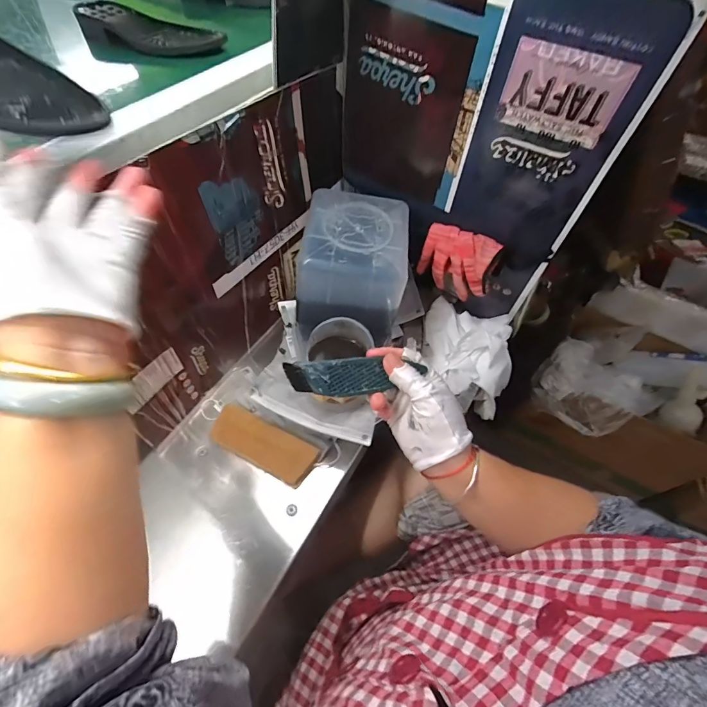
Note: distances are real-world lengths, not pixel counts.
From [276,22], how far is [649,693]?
56.9cm

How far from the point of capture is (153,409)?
472 mm

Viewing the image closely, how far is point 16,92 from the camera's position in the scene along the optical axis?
0.260m

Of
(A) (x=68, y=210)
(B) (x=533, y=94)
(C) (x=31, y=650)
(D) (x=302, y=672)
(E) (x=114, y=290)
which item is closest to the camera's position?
(C) (x=31, y=650)

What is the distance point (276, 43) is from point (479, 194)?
0.934 feet

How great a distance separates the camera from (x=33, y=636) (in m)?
0.172

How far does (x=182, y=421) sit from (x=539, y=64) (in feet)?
1.882

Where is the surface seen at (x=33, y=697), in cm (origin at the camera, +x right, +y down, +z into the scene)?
(-13.2, 14.2, 15.7)

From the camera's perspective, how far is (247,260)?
49.6 centimetres

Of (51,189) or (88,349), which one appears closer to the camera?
(88,349)

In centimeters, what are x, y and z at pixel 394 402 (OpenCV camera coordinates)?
(4.1, 4.9, 38.4)

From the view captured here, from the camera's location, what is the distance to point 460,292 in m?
0.551

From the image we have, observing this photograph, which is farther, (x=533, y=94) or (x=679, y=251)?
(x=679, y=251)

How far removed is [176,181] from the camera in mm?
374

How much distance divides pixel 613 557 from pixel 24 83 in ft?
1.785

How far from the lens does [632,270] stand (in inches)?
37.60

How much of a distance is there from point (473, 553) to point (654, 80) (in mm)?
547

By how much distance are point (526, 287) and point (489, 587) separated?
15.49 inches

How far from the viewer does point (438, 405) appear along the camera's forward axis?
1.109 feet

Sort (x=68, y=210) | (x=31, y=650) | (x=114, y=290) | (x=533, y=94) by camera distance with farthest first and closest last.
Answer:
(x=533, y=94)
(x=68, y=210)
(x=114, y=290)
(x=31, y=650)

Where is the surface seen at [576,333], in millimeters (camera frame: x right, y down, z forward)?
(869, -76, 1485)

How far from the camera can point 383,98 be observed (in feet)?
1.610

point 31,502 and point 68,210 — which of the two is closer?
point 31,502
